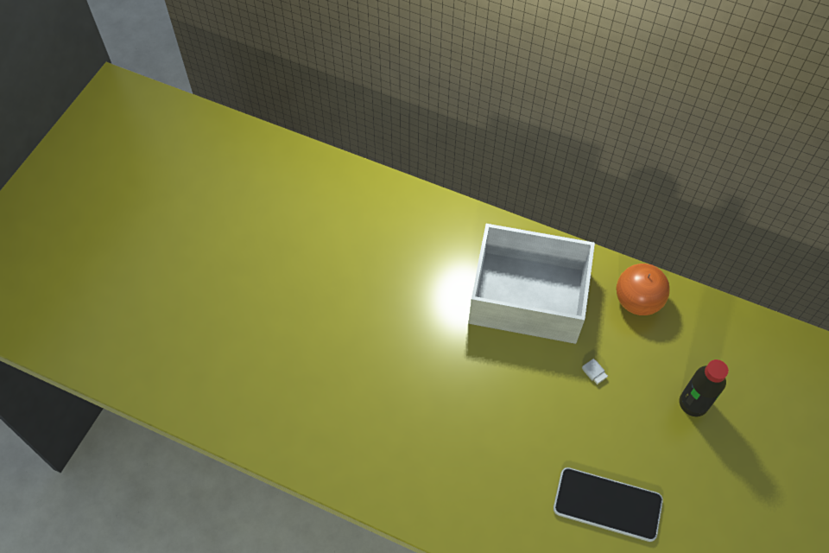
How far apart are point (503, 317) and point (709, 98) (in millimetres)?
489

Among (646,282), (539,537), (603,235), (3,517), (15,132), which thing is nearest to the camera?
(539,537)

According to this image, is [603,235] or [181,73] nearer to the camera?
[603,235]

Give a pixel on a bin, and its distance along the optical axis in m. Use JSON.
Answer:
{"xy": [531, 283], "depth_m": 1.534}

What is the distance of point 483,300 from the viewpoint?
1427 millimetres

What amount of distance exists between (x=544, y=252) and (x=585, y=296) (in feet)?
0.419

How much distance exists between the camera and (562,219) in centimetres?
194.7

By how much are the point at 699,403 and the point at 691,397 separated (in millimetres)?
15

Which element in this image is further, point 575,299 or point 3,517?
point 3,517

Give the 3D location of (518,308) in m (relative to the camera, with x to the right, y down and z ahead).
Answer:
(0.159, 0.050, 1.424)

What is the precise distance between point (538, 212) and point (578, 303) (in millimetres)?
485

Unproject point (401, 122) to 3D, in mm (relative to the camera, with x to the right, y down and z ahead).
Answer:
(-26, -317, 1910)

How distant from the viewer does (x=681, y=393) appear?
1431 mm

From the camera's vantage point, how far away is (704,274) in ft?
6.215

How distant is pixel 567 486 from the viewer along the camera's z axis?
53.53 inches

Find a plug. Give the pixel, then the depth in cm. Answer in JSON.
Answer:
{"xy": [594, 371], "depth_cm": 144.7}

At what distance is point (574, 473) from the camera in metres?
1.370

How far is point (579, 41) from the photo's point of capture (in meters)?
1.523

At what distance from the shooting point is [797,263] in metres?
1.744
